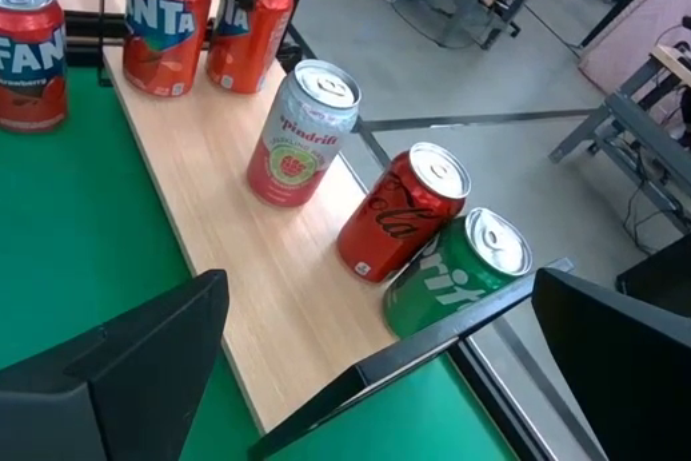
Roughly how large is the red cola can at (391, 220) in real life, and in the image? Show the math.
Real size ≈ 12.8 cm
Edges: (347, 265), (454, 158)
Apparent size = sqrt((454 - 347)^2 + (265 - 158)^2) = 151 px
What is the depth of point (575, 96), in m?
3.591
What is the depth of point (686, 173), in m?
2.280
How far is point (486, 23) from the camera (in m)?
3.328
